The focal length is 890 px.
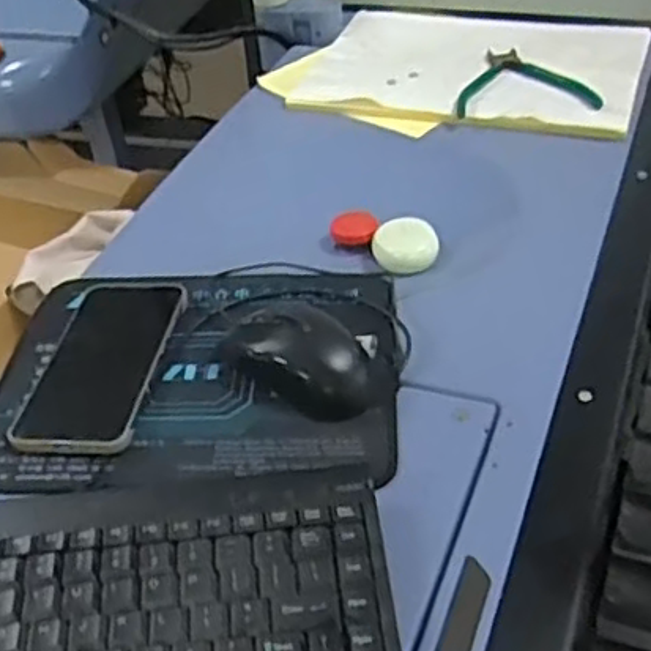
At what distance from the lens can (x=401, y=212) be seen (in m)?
0.760

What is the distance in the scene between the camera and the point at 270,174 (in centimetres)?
80.0

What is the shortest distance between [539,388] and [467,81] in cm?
40.2

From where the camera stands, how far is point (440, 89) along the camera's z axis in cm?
84.3

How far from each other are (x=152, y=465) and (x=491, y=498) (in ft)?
0.629

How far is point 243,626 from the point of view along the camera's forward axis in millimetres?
397

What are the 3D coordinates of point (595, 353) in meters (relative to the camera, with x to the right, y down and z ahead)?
(0.168, 0.019, 0.565)

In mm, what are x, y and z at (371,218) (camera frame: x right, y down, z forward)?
(37, -86, 737)

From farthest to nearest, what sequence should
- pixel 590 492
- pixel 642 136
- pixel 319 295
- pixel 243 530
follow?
1. pixel 642 136
2. pixel 319 295
3. pixel 590 492
4. pixel 243 530

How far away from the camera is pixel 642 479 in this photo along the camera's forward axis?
50.5 centimetres

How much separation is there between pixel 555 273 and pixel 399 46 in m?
0.396

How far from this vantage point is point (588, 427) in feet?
1.703

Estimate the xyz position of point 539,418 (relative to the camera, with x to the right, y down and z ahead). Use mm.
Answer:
(125, 55, 524)

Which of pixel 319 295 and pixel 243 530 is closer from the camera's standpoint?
pixel 243 530

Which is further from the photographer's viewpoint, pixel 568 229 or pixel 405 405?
pixel 568 229

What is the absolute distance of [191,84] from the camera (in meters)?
2.467

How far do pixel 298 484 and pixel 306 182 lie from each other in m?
0.390

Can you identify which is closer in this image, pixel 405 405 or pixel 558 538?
pixel 558 538

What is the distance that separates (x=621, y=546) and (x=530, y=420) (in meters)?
0.093

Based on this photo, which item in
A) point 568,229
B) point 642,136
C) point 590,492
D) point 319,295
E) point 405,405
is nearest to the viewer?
point 590,492

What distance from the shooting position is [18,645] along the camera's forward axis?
39.4cm

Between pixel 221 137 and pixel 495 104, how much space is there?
0.246 metres

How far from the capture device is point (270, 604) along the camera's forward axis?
0.405 meters
